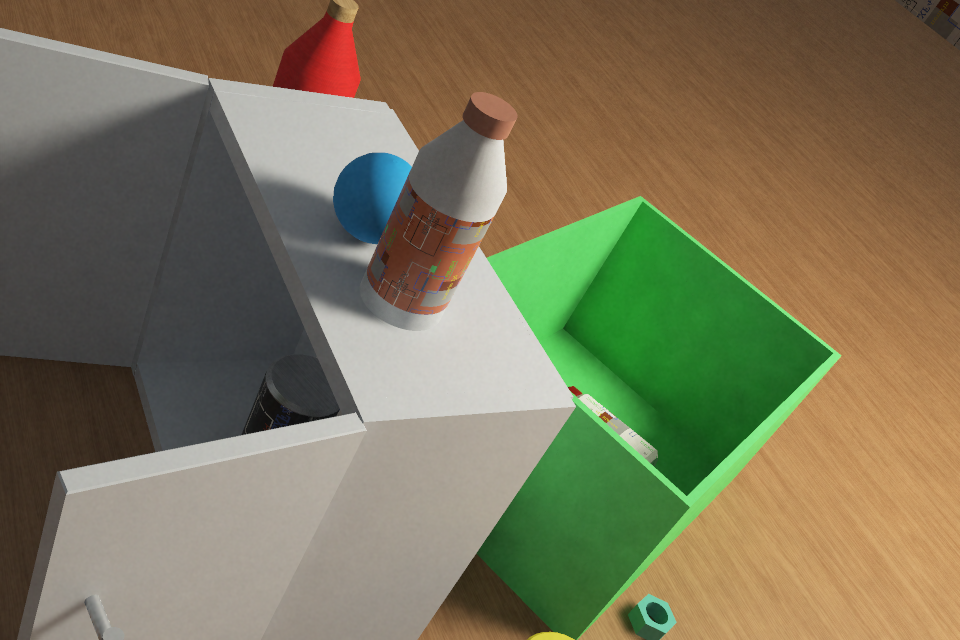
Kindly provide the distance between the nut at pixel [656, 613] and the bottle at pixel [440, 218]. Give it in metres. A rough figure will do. approx. 0.58 meters
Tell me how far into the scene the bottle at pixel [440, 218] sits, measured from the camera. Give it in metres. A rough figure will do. approx. 0.59 meters
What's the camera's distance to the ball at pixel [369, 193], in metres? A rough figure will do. approx. 0.66 meters
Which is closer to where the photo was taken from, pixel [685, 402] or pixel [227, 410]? pixel [227, 410]
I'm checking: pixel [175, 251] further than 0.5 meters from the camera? yes
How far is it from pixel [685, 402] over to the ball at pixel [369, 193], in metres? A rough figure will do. approx. 0.69 meters
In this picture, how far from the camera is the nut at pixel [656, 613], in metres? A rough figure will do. approx. 1.00 meters
